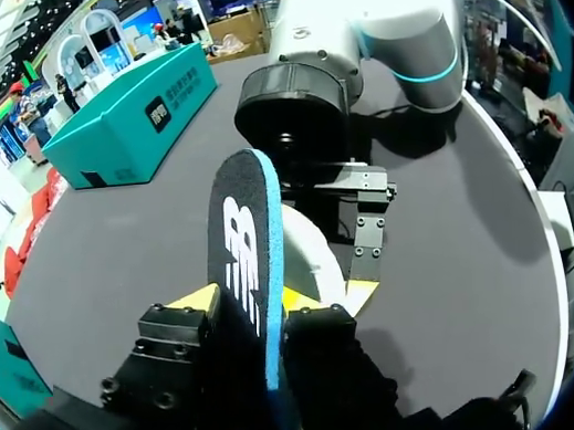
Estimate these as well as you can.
Seen from the camera, the point at (158, 31) lies at a depth of 3447 millimetres.
The distance between the lens and the point at (312, 182) is 160 millimetres.
Of the two, the point at (59, 215) and the point at (429, 53), the farther is the point at (59, 215).
Depth-wise, of the point at (68, 101) and the point at (359, 219), the nearer is the point at (359, 219).
From where the picture was taken, the point at (215, 100) is about 484 millimetres away.
